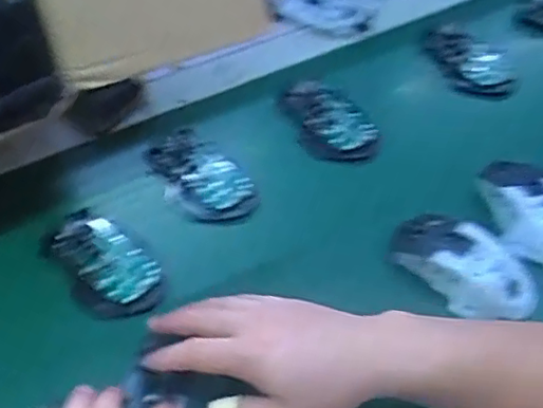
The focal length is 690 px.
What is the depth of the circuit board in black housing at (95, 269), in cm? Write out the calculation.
Edges: (66, 215), (141, 314)
Physical span: about 10.3 cm
Span in pixels = sqrt((141 - 66)^2 + (314 - 215)^2) = 124 px
Distance = focal length * physical span / span in pixels = 690 * 10.3 / 124 = 57.3 cm
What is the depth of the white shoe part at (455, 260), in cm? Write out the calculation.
Edges: (408, 219), (524, 319)
Physical span: about 12.5 cm
Span in pixels = sqrt((524 - 408)^2 + (319 - 219)^2) = 153 px
Distance = focal length * physical span / span in pixels = 690 * 12.5 / 153 = 56.4 cm
